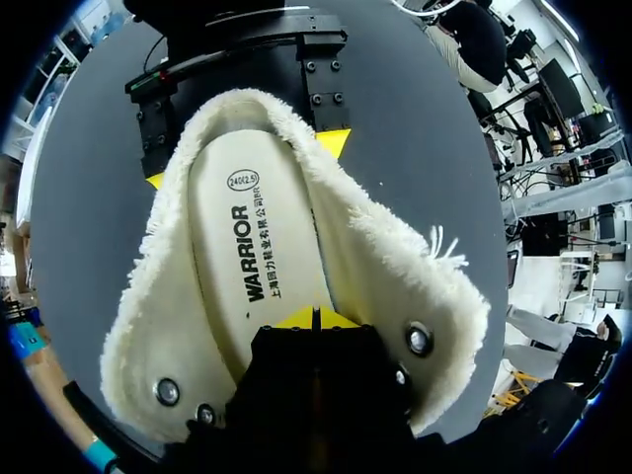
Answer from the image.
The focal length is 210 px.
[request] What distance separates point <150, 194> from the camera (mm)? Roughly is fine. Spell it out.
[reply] one hundred fifteen millimetres
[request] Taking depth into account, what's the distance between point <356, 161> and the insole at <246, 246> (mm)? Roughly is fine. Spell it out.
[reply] ninety-three millimetres
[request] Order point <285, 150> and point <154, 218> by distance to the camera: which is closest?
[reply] point <154, 218>
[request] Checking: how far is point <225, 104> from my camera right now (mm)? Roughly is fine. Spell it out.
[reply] eighty-five millimetres
